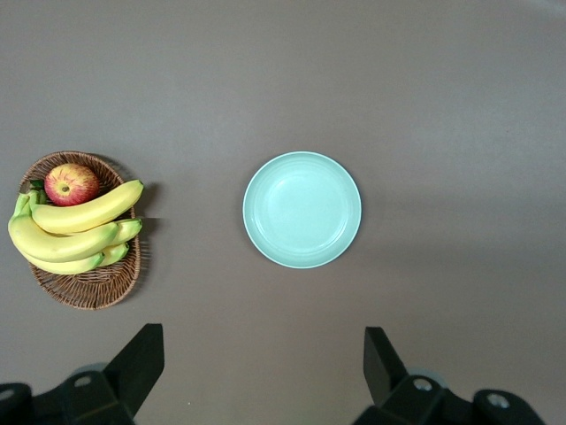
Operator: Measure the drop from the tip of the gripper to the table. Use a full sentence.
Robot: The fingertips are 44.4 cm off the table.
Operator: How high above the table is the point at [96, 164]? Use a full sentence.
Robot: The point at [96, 164] is 3.0 cm above the table.
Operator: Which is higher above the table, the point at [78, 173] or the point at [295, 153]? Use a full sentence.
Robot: The one that's higher is the point at [78, 173].
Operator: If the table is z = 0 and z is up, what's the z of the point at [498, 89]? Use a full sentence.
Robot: Measured up from the table, the point at [498, 89] is at 0.0 cm.
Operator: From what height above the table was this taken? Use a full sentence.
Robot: The lens's height over the table is 59.6 cm.
